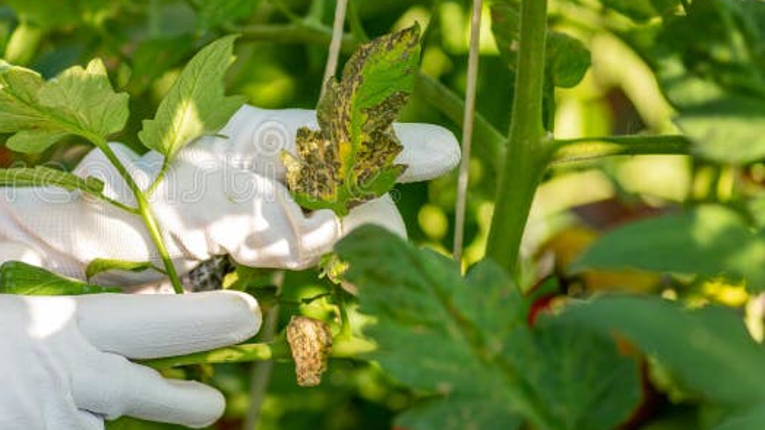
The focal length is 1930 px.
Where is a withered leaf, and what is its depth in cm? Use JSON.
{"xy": [356, 127], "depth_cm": 73.0}
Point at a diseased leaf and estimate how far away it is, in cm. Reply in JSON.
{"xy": [2, 92], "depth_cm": 72.7}
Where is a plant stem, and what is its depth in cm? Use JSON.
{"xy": [527, 76], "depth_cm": 75.0}
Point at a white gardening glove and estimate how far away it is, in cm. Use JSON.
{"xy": [183, 204], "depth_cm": 84.5}
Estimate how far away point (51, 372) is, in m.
0.777
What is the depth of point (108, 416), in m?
0.797
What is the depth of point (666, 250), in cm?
57.3
